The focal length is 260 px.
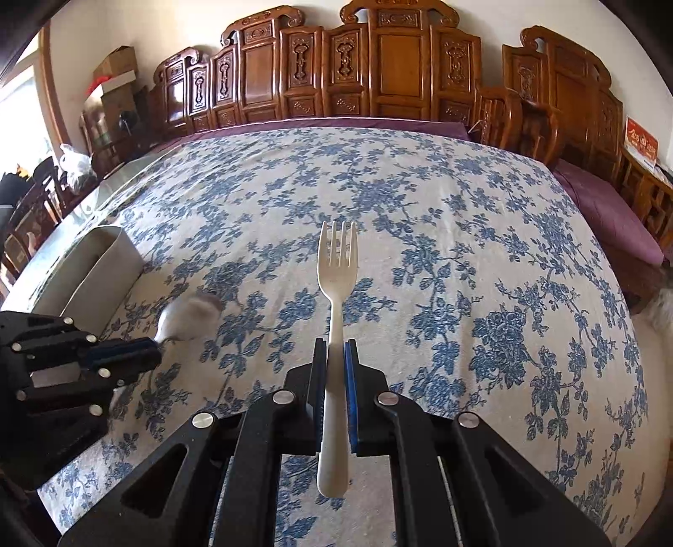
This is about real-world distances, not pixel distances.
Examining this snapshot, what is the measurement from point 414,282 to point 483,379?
3.58 inches

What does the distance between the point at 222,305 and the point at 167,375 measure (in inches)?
2.91

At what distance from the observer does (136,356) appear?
4.99 inches

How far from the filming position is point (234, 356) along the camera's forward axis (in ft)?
0.547

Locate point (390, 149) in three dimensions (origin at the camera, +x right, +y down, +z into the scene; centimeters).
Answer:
(9.1, -22.3, 38.3)

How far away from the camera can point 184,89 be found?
110.2cm

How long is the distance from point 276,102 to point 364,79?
1.504 feet

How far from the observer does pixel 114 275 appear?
0.198 metres

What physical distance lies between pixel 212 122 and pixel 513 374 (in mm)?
1704

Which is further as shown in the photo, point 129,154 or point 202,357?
point 129,154

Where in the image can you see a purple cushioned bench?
(606, 211)

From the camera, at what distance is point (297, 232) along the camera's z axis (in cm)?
25.0

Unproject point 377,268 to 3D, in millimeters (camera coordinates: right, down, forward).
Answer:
(34, -13, 210)

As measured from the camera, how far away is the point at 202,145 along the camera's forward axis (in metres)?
0.560

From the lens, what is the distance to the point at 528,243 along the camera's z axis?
0.217 metres

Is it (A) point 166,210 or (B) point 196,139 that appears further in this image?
(B) point 196,139

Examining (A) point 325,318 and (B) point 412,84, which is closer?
(A) point 325,318

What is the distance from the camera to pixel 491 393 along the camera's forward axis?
13.2cm
